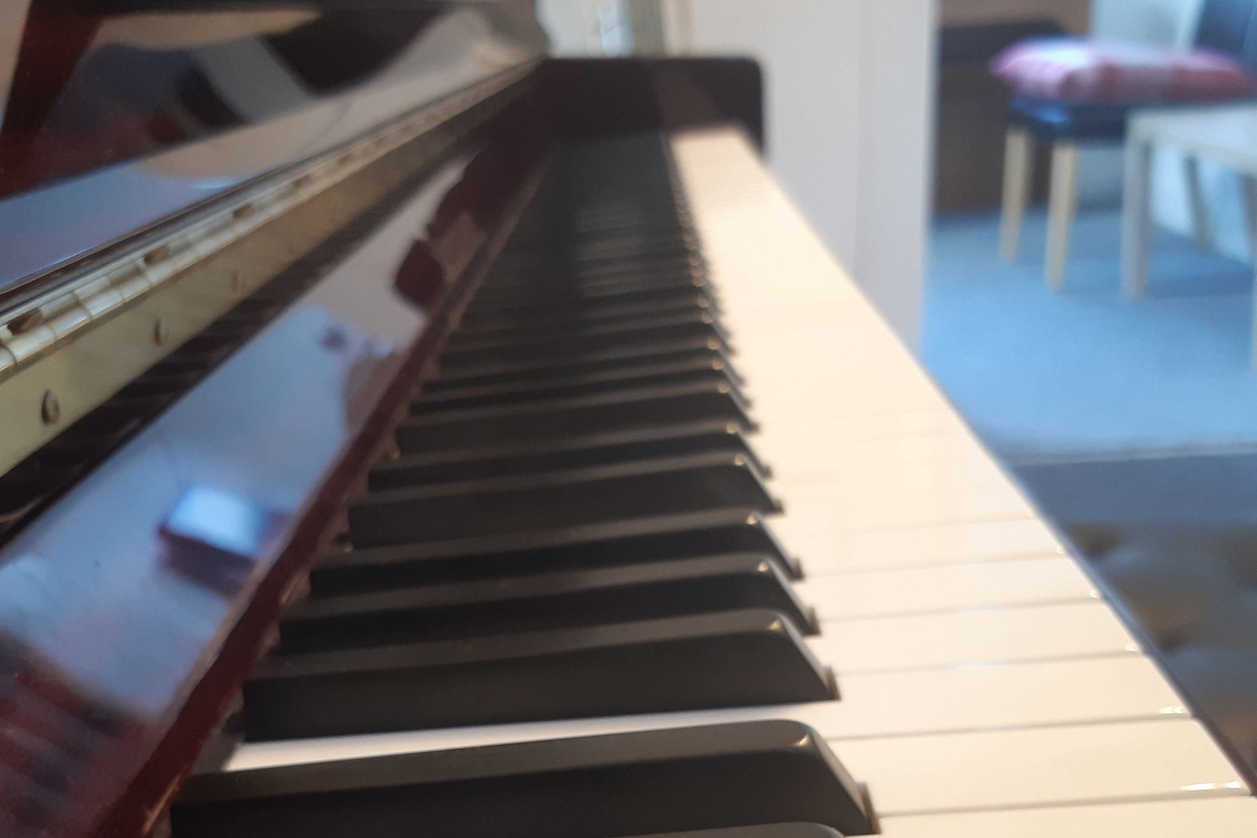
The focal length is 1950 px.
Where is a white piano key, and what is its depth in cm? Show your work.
Position in the image: (992, 697)
Endpoints: (771, 711), (1169, 686)
Span in the image = sqrt((1169 - 771)**2 + (711 - 686)**2) = 399 px
True span ~ 6.3 cm
Depth = focal length * true span / span in the image = 1950 * 6.3 / 399 = 30.8 cm
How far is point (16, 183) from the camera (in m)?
0.30
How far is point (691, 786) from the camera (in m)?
0.30
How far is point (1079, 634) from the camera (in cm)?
31.3
